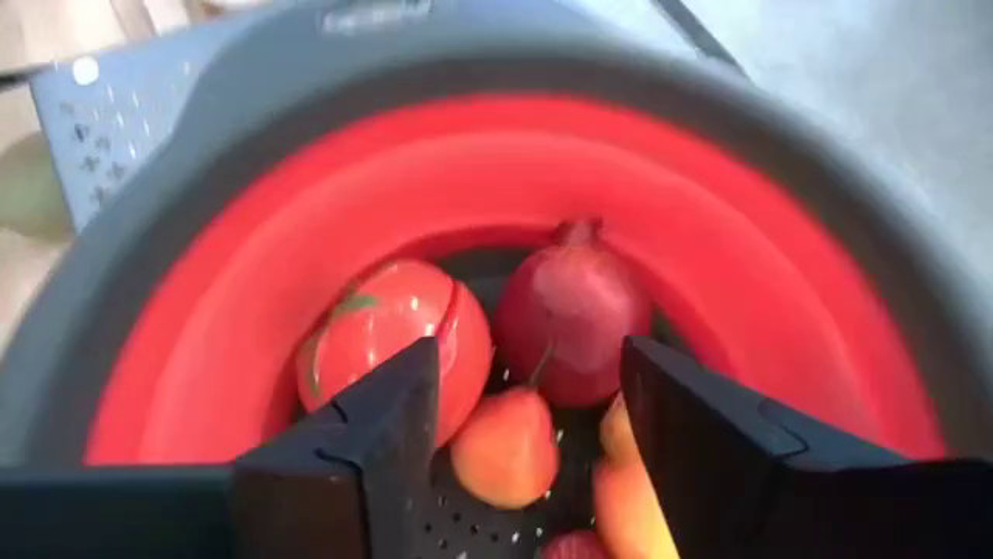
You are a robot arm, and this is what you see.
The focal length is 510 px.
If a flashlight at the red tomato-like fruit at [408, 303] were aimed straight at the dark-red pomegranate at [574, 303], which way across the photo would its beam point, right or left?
right
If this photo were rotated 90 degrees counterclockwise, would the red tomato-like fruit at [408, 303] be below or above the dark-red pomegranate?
below
